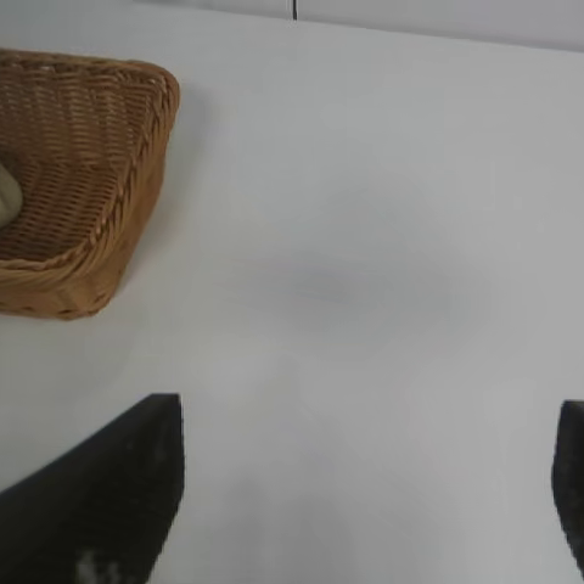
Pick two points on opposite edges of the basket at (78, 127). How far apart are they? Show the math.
Actual size ≈ 18.1 cm
Opposite edges: (55, 317), (79, 57)
Size in the image = √((79 − 55)² + (317 − 57)²) = 261 px
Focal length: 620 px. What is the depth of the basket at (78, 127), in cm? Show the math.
Depth = focal length × actual size / size in the image = 620 × 18.1 / 261 = 43.0 cm
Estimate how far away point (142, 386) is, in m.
0.39
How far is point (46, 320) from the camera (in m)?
0.42
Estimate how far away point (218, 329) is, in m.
0.42
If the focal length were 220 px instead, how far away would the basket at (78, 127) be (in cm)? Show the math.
Depth = focal length × actual size / size in the image = 220 × 18.1 / 261 = 15.3 cm
